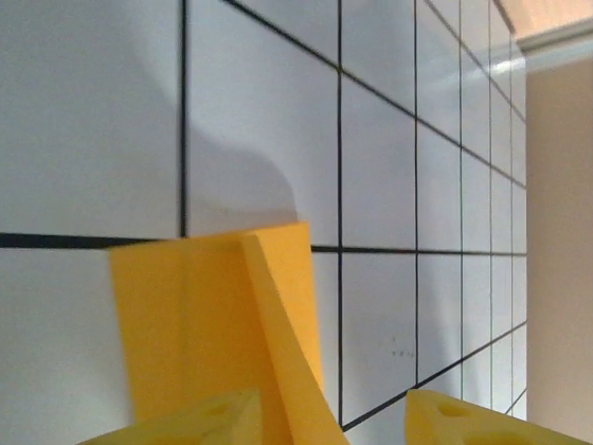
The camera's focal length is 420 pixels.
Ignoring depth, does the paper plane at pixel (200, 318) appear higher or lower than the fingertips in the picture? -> higher
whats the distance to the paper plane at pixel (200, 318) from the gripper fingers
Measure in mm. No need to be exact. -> 79
